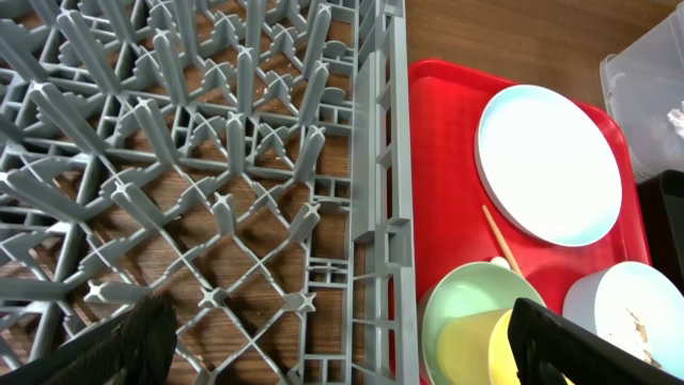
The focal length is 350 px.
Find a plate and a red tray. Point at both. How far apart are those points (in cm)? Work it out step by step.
Plate: pixel (545, 159), depth ≈ 38.7 cm
Red tray: pixel (452, 90), depth ≈ 38.5 cm
Difference in the image plane ≈ 13.1 cm
Depth difference = 38.7 − 38.5 = 0.2 cm
Total distance = √(difference in the image plane² + depth difference²) = √(13.1² + 0.2²) = 13.1 cm
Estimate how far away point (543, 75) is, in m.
0.440
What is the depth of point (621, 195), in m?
0.397
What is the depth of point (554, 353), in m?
0.076
